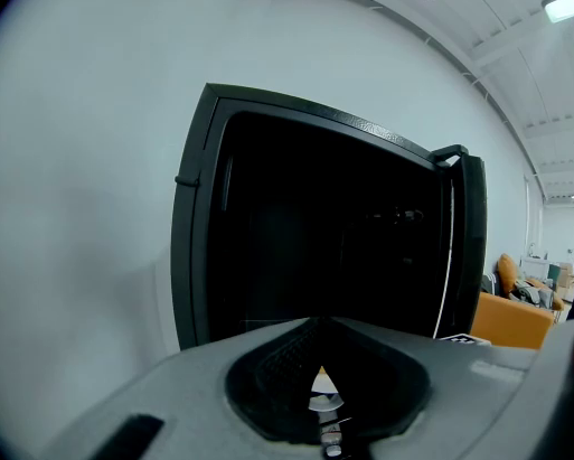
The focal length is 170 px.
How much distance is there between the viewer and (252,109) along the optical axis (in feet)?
0.491

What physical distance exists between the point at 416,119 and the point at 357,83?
0.355m

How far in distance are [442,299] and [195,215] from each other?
36.5cm

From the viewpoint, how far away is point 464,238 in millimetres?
168

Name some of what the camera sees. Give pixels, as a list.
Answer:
- ceiling light (563, 7)

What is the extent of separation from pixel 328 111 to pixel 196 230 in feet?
0.593

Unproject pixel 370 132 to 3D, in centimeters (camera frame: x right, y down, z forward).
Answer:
(9.7, -11.9, 17.2)

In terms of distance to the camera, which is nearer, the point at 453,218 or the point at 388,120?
the point at 453,218

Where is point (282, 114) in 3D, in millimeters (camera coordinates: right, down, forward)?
(-8, -117, 155)

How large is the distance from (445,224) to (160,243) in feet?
2.335

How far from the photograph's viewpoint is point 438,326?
19.7 centimetres

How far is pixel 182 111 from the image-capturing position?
481 millimetres

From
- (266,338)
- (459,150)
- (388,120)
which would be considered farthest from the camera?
(388,120)

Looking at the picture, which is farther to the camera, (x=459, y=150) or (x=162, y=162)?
(x=162, y=162)

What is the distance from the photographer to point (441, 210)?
20.1 cm

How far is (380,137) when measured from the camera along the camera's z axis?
175 millimetres

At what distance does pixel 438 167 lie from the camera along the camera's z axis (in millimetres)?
197

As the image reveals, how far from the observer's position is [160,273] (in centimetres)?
47.8
